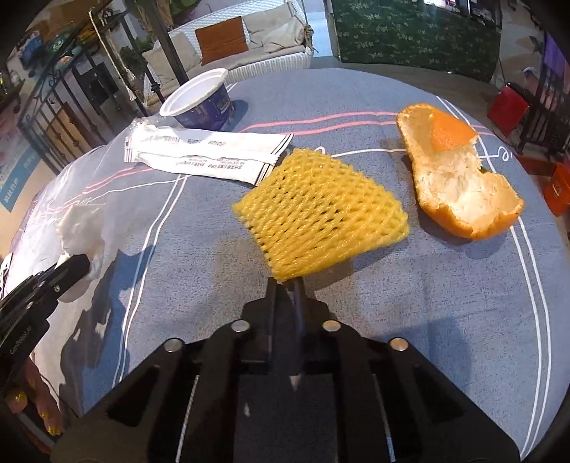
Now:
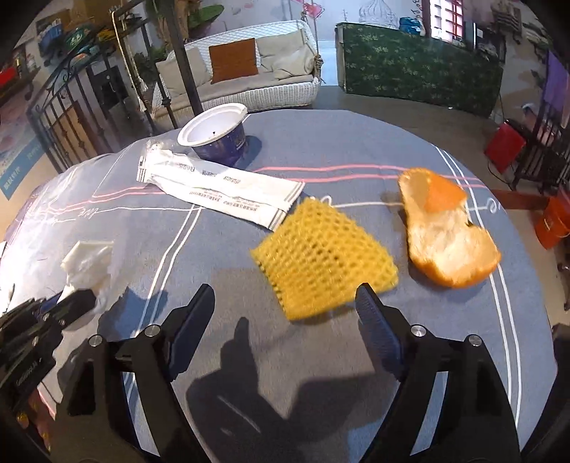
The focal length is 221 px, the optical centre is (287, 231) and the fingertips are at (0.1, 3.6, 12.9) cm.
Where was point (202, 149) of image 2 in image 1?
[184, 117]
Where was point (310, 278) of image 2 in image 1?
[302, 228]
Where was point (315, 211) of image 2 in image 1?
[305, 158]
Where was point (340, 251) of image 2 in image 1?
[336, 196]
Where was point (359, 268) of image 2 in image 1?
[361, 213]
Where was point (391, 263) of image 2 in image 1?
[399, 208]
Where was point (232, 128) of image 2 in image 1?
[212, 90]
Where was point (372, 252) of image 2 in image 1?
[375, 196]
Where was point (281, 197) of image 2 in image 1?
[267, 150]
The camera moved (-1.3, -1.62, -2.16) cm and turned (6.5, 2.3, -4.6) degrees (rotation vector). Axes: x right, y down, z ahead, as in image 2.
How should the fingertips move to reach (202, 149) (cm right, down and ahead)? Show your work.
Same point in image 1: (184, 117)
Lens distortion: too large to triangulate
Depth: about 23.4 cm
Right of the camera: about -10.1 cm
Down from the camera: about -9.7 cm
From the fingertips = (right, down, depth) - fingertips = (-10.1, -9.7, 23.4) - (0.1, 3.6, 12.9) = (-10.2, -13.3, 10.5) cm
Would closing now pinch that exact spot? no
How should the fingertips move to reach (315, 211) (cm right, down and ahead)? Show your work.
Same point in image 1: (305, 158)
Lens distortion: too large to triangulate
Depth: about 17.9 cm
Right of the camera = (x - centre x) * depth / focal length = (315 - 287) * 17.9 / 221 = 2.3 cm
Down from the camera = (y - centre y) * depth / focal length = (211 - 231) * 17.9 / 221 = -1.6 cm
From the fingertips = (right, down, depth) - fingertips = (2.3, -1.6, 17.9) - (0.1, 3.6, 12.9) = (2.2, -5.2, 5.0) cm
Would closing now pinch that exact spot? no
